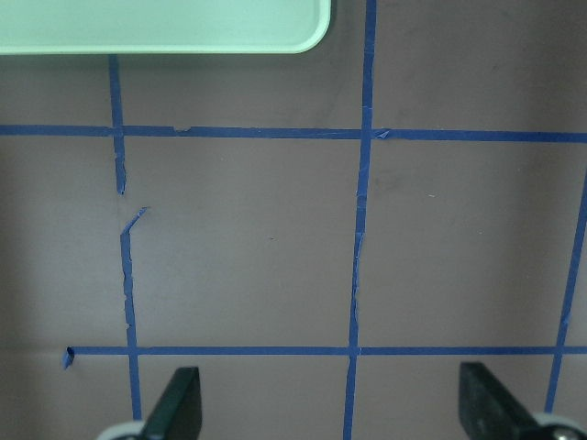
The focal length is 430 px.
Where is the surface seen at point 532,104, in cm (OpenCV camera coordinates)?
(23.8, -11.8, 42.4)

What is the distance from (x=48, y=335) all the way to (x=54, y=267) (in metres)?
0.080

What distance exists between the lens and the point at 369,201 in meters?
0.442

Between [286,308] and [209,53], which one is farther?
[286,308]

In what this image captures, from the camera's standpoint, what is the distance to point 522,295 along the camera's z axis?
1.548 feet

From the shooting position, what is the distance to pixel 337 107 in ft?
1.375

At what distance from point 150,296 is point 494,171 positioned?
0.385m

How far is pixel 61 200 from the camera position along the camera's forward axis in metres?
0.430

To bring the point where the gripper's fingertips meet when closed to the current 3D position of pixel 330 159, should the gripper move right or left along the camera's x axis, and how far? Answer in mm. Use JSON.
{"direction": "right", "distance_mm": 24}

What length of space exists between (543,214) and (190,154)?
14.73 inches

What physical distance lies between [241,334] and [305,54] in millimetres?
300

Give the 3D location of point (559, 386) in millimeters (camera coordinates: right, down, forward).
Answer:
(312, 195, 500)

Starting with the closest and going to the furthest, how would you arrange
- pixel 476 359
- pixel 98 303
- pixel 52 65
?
pixel 52 65 < pixel 98 303 < pixel 476 359

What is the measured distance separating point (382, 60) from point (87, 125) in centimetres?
29.3

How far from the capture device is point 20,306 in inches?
17.92

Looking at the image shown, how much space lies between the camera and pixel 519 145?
1.422 ft

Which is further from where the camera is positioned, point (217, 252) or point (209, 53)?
point (217, 252)

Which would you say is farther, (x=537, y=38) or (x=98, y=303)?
(x=98, y=303)

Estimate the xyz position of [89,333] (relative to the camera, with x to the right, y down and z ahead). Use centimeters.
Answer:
(-22.4, 12.2, 46.5)

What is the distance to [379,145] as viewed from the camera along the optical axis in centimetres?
42.9

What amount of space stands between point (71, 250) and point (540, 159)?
1.622 feet

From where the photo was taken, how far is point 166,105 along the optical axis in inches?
16.26

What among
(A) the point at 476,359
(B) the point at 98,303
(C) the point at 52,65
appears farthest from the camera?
(A) the point at 476,359

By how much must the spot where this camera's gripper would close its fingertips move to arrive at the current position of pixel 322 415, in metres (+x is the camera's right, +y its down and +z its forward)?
(0.020, 0.170, 0.338)

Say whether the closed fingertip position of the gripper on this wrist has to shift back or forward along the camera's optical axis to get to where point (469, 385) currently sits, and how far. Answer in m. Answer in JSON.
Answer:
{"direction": "back", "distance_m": 0.024}

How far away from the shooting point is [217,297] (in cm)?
46.0

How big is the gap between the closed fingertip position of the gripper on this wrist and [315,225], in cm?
29.0
